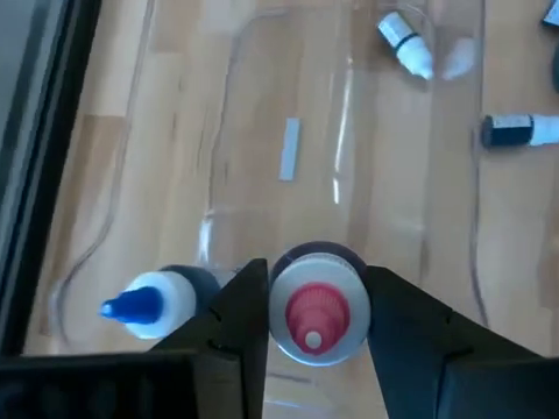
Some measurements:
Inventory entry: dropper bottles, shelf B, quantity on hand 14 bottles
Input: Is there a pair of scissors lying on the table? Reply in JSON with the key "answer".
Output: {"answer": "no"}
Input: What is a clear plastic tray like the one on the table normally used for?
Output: It is normally used for holding or carrying small items.
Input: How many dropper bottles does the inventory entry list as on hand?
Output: 14 bottles
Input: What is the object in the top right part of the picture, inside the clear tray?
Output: It is a small bottle with a white cap and a dark band.
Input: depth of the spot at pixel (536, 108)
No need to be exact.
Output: roughly 223 millimeters
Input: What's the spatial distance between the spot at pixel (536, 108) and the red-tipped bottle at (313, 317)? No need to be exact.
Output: roughly 214 millimeters
